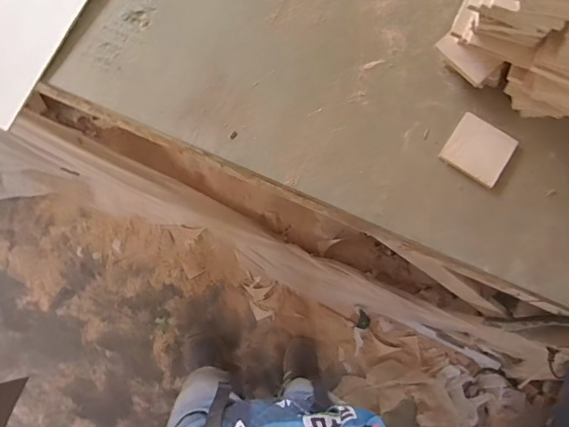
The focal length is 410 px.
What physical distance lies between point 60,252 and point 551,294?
1.392m

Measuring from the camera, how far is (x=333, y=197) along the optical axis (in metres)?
0.692

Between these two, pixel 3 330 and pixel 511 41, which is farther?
pixel 3 330

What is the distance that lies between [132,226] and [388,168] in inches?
39.21

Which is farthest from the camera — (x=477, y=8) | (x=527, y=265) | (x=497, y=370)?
(x=497, y=370)

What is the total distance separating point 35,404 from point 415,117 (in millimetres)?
1394

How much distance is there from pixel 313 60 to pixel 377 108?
0.147 metres

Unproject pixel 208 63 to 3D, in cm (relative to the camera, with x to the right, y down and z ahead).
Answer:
(-13.6, -26.6, 72.2)

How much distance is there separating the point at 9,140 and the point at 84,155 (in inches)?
10.02

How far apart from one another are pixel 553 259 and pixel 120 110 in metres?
0.764

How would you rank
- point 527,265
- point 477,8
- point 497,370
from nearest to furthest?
point 477,8, point 527,265, point 497,370

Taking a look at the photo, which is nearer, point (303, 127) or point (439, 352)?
point (303, 127)

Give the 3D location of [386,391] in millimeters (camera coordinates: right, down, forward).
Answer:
(322, 563, 1329)

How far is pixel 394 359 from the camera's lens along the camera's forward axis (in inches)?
53.31

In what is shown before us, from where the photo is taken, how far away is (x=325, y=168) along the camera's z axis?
69.9 centimetres

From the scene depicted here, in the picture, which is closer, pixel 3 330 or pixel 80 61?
pixel 80 61

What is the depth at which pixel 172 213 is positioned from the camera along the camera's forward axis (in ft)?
4.527

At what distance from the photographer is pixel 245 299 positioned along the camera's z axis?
138.2 cm

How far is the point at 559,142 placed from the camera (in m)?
0.717

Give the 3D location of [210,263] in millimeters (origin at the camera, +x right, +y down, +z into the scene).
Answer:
(-254, 168, 1398)

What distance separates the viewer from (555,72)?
0.633 m

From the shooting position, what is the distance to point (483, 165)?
71.2 centimetres

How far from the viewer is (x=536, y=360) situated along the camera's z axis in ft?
3.813
